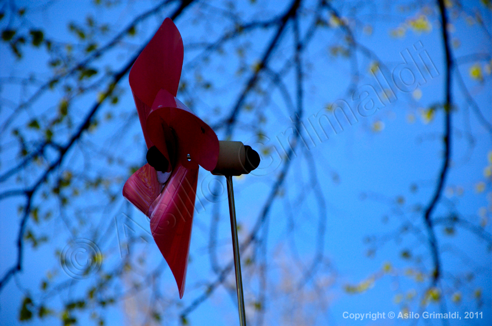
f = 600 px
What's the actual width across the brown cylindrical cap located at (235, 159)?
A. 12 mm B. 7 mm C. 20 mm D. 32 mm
D.
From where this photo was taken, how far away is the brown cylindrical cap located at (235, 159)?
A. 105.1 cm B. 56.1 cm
B.
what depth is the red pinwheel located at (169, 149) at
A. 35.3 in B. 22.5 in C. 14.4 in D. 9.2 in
B.
